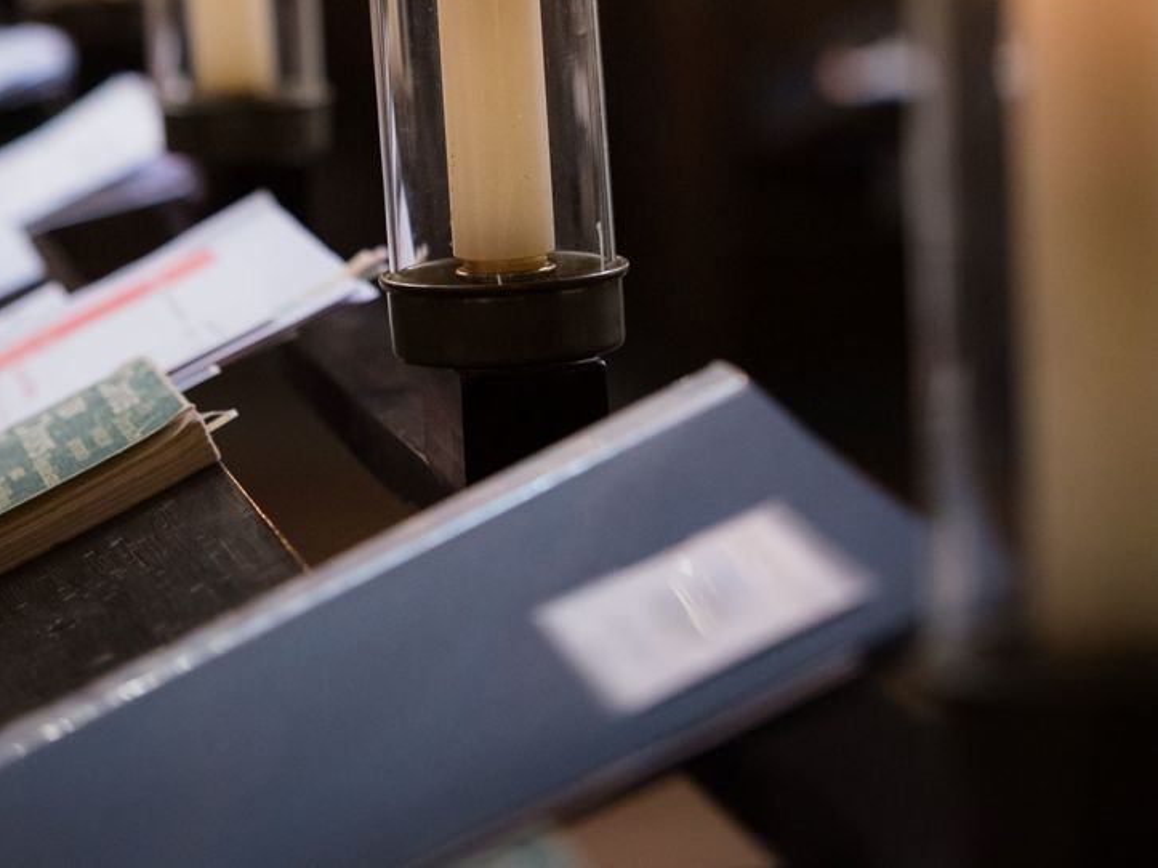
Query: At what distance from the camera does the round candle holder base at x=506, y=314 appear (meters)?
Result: 1.207
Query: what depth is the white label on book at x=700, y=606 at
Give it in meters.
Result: 0.982
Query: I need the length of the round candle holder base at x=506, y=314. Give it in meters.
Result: 0.076
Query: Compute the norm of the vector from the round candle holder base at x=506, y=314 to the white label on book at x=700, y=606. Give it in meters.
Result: 0.239
